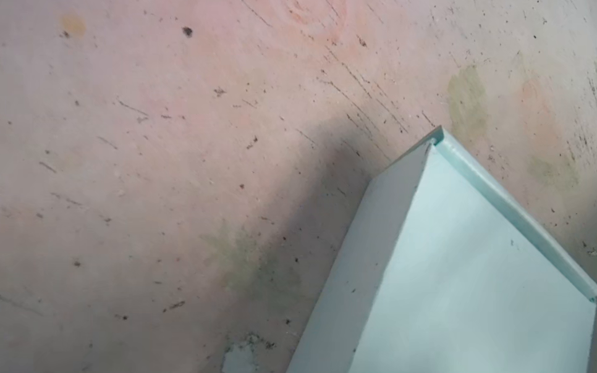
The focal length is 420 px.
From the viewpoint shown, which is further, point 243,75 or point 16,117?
point 243,75

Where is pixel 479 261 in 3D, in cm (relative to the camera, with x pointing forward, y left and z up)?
(13.2, -6.2, -2.4)

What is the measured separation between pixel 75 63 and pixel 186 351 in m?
0.086

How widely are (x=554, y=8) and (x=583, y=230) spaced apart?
0.494 feet

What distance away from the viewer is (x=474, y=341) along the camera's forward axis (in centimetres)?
12.0

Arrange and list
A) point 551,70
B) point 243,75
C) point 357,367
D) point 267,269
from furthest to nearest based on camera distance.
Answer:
point 551,70 > point 243,75 > point 267,269 > point 357,367

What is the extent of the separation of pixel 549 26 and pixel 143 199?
281 mm

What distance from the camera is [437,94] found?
0.697ft

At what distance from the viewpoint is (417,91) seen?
0.677 ft

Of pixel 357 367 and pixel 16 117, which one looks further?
pixel 16 117

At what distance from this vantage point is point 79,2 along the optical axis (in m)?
0.153

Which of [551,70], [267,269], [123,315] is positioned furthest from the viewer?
[551,70]

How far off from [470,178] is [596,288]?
0.248 ft

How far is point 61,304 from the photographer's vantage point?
121 millimetres

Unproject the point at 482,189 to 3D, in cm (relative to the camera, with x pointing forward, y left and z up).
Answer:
(14.3, -6.6, -0.1)

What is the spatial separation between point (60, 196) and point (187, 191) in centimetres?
3.3

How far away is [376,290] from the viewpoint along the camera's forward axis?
0.114m

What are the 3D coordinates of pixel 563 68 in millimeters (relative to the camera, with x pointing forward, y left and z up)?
(278, -182, 75)

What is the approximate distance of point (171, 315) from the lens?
130 mm

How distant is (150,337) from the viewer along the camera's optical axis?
125mm

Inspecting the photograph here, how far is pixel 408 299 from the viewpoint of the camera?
0.380 ft

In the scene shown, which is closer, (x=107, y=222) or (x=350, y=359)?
(x=350, y=359)

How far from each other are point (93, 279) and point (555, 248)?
159 millimetres
